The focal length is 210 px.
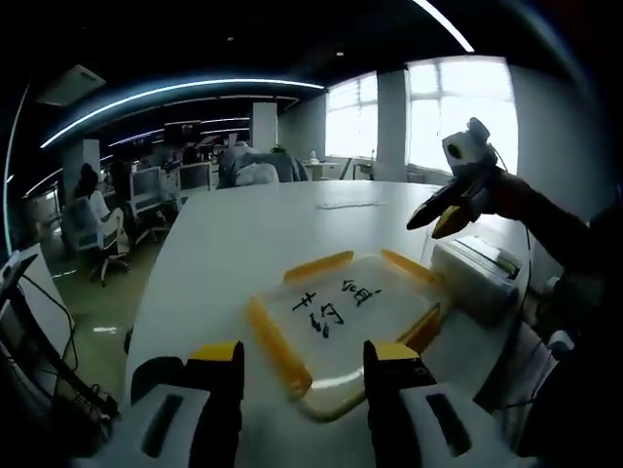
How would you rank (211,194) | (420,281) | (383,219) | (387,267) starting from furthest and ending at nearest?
(211,194) > (383,219) > (387,267) > (420,281)

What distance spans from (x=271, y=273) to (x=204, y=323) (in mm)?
128

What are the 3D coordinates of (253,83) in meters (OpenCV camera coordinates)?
(-1.255, -3.745, 3.477)

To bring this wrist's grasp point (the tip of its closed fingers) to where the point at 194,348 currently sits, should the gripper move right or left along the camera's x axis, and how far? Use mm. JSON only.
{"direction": "left", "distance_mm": 114}

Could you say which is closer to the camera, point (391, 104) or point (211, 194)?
point (211, 194)

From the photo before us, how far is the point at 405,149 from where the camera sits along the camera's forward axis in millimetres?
2605

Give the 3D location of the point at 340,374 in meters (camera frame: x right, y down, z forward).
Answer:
(0.028, 0.111, 0.153)

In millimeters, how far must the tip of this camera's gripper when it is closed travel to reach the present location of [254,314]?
94

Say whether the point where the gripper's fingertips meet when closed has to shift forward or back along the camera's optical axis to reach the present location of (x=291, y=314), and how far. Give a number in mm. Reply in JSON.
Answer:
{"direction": "forward", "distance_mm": 91}

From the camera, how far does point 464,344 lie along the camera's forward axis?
16.1 cm

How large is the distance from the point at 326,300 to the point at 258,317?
8.3cm

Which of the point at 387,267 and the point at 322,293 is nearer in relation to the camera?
the point at 322,293

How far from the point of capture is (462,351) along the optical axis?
154 millimetres

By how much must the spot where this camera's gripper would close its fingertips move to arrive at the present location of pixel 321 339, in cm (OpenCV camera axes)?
(1.6, 4.0, 6.4)

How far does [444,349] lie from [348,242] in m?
0.281

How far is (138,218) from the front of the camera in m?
2.034

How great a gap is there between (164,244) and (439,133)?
3.087 metres

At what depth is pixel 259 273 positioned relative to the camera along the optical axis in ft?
0.996

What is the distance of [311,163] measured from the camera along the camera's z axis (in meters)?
3.482

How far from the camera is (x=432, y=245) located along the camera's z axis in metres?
0.402

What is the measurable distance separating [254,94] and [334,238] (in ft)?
18.884

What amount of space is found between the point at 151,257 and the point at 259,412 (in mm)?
2451

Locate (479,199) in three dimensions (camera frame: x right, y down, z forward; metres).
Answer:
(0.221, -0.062, 0.191)

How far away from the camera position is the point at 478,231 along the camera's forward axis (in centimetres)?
51.8

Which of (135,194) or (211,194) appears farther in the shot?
(135,194)

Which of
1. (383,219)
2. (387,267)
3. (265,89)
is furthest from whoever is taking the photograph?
(265,89)

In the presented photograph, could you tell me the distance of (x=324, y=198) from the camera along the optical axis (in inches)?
30.31
